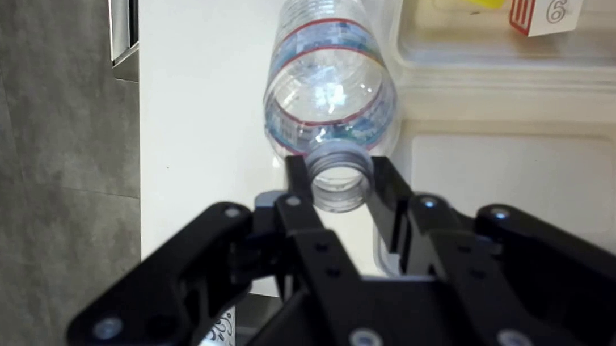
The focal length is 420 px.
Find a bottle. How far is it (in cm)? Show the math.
Pixel: (331, 101)
Edge pixels: (265, 121), (388, 73)
Span in the image = sqrt((388 - 265)^2 + (121 - 73)^2) = 132 px
Physical span: about 5.8 cm
Distance = focal length * physical span / span in the image = 420 * 5.8 / 132 = 18.5 cm
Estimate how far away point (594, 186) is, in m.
0.345
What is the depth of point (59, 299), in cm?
191.8
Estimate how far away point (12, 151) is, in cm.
148.9
